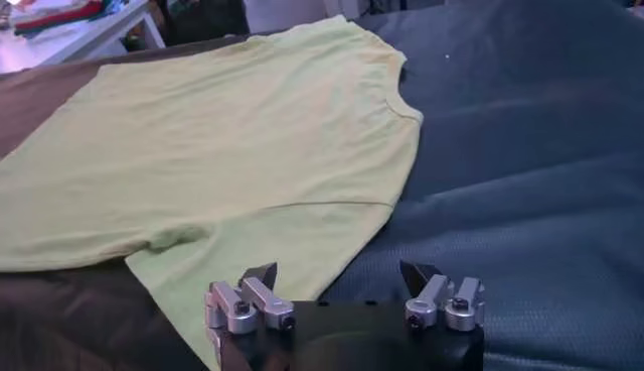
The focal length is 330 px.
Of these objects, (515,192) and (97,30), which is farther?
(97,30)

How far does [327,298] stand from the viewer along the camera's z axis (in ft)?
0.82

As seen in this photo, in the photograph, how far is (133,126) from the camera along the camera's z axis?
48.5 cm

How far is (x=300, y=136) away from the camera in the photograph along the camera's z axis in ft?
1.28

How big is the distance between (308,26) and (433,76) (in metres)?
0.30

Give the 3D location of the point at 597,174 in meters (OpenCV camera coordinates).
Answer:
(0.235, -0.014, 0.281)

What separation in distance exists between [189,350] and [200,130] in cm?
28.8

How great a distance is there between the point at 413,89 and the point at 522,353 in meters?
0.32

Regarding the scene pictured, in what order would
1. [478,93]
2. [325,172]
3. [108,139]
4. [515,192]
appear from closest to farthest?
1. [515,192]
2. [325,172]
3. [478,93]
4. [108,139]

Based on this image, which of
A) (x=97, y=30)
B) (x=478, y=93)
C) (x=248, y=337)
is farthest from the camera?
(x=97, y=30)

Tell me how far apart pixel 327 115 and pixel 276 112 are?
7.3 cm

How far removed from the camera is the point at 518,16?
20.12 inches

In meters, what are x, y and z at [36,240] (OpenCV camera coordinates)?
(-0.305, 0.053, 0.349)

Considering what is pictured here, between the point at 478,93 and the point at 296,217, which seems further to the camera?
the point at 478,93

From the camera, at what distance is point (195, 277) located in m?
0.28

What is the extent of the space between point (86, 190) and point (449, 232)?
0.41 metres

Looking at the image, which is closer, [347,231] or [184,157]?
[347,231]

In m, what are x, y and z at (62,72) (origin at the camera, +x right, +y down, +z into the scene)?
(-0.565, -0.257, 0.712)

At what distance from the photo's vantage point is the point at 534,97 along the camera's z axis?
1.207ft

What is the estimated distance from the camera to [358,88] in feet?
1.45

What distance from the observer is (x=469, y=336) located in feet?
0.47

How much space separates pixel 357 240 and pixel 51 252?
30.8 centimetres

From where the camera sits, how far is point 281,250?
0.937ft
